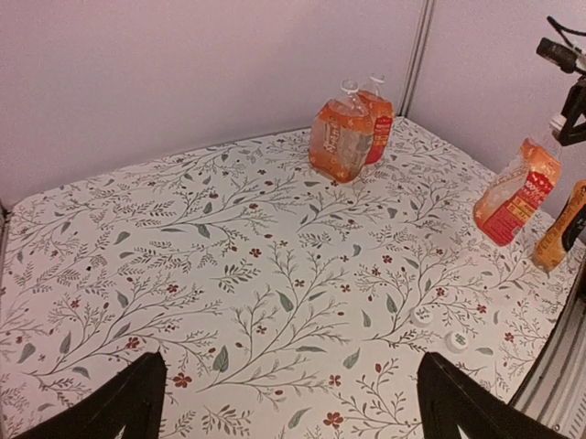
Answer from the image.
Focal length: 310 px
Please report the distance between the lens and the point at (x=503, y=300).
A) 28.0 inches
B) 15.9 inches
B
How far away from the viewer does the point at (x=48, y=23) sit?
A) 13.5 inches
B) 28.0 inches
A
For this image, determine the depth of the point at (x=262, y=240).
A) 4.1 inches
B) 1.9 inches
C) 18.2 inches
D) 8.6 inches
C
